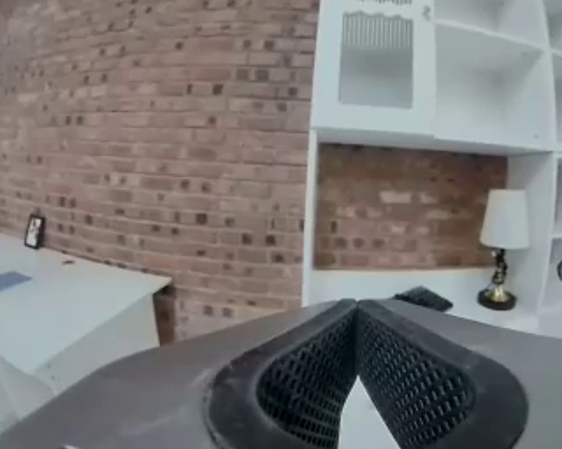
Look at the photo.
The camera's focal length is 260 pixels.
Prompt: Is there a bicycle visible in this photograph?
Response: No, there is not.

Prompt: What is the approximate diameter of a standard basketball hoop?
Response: About 46 centimetres (18 inches)

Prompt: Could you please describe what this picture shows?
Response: A gripper with dark, textured fingers is in the foreground of a room with a brick wall, a white shelving unit holding a lamp, and a white desk with a small framed picture.

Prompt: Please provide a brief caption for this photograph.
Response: Gripper's view of a furnished room

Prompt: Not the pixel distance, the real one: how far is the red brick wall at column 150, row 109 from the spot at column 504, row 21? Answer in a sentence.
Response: They're about 1405 mm apart.

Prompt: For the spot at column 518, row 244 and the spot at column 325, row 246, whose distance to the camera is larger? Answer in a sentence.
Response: The spot at column 325, row 246 is deeper.

